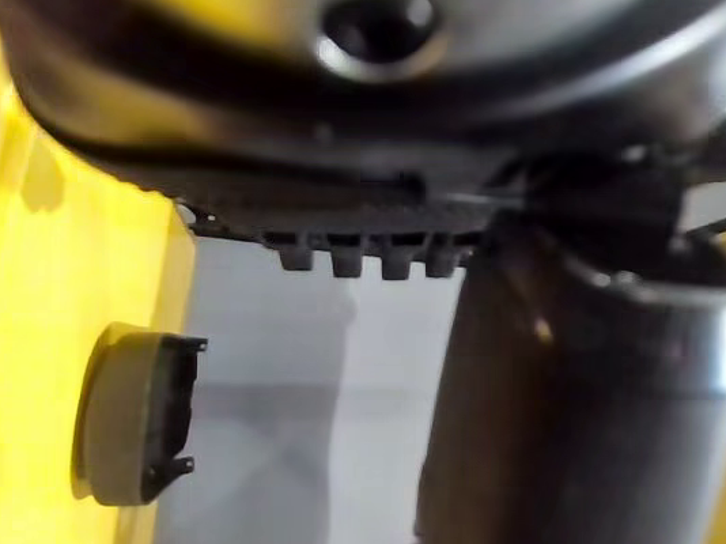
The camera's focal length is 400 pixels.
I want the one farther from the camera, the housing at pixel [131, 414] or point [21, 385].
the housing at pixel [131, 414]
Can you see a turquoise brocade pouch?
no
